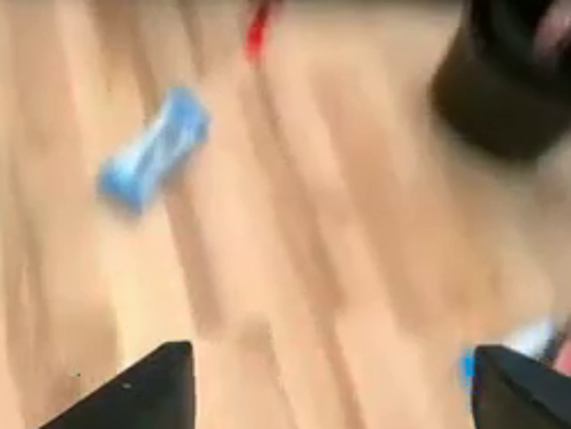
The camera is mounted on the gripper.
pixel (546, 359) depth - 481 millimeters
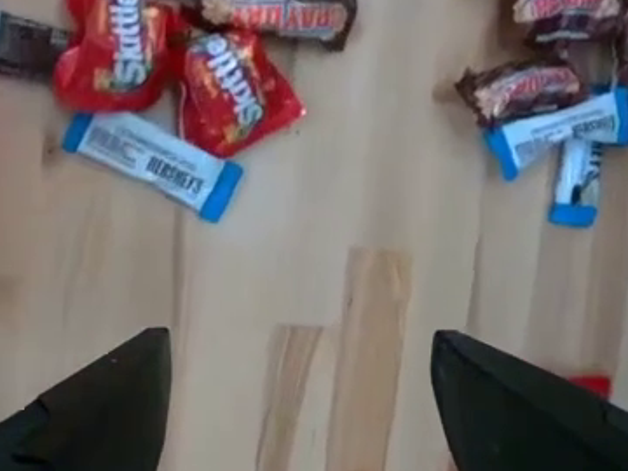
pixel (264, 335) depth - 327 millimeters
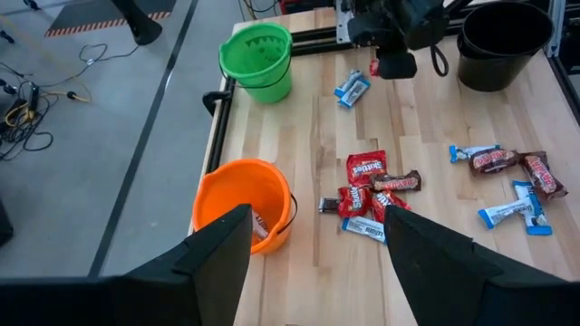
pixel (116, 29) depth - 2737 millimeters
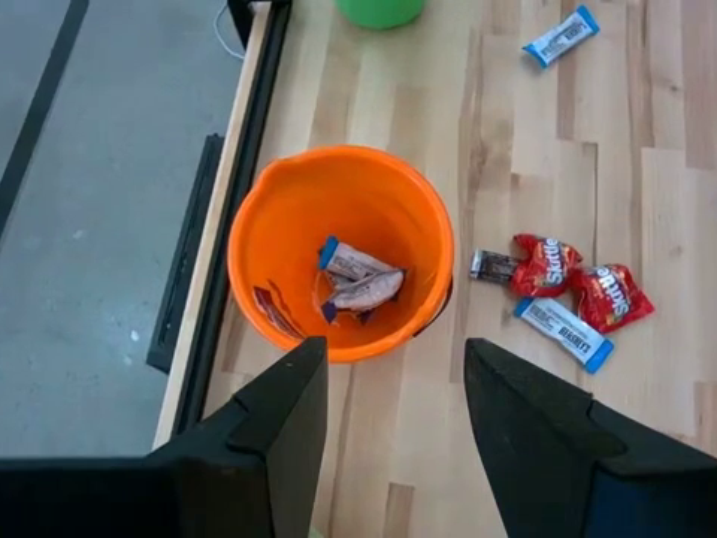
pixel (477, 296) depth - 474 millimeters
